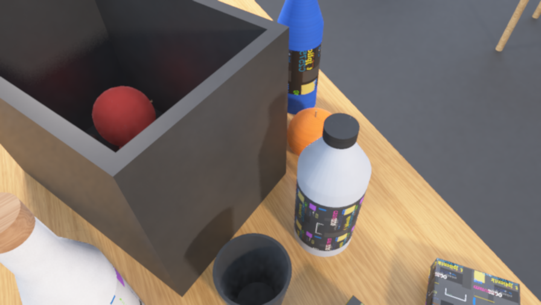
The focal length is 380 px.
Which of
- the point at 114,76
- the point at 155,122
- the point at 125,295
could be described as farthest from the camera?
the point at 114,76

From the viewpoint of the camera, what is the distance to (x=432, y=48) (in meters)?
1.729

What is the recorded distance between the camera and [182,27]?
412mm

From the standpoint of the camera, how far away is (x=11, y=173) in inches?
20.39

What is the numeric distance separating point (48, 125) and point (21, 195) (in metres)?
0.292

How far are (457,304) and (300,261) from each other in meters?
0.162

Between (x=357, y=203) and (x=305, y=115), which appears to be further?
(x=305, y=115)

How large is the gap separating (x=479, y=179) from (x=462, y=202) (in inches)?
4.75

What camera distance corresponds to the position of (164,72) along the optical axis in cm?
49.9

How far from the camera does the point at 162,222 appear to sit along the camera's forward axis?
12.15 inches

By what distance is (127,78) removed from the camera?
0.578 metres

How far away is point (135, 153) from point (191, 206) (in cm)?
10.1

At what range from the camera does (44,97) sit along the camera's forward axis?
0.486 m

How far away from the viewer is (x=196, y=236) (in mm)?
371

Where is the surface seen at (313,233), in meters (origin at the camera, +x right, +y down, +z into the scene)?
(0.045, 0.085, 0.399)

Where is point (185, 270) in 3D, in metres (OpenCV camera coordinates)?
(-0.086, 0.120, 0.385)

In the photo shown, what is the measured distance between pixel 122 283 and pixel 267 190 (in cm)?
21.1

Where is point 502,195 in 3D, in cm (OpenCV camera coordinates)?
(74.6, 13.7, 122.4)

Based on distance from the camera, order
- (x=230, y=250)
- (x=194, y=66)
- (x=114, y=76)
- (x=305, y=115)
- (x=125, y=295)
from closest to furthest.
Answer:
(x=125, y=295) < (x=230, y=250) < (x=194, y=66) < (x=305, y=115) < (x=114, y=76)

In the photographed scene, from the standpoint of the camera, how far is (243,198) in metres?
0.425

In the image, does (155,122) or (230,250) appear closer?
(155,122)

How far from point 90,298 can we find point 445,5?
7.082ft
